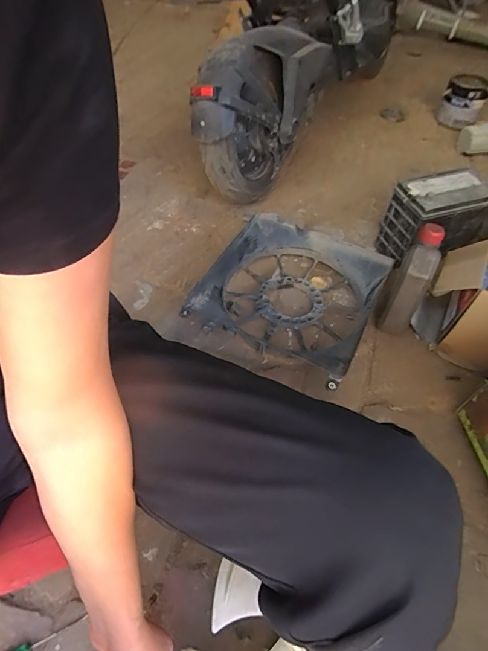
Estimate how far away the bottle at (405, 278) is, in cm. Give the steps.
Edges: (439, 225), (382, 331)
Real size ≈ 25.6 cm
Apparent size = sqrt((439 - 382)^2 + (331 - 225)^2) = 120 px
Focal length ≈ 390 px
Distance from the camera = focal length * real size / apparent size = 390 * 25.6 / 120 = 83.2 cm
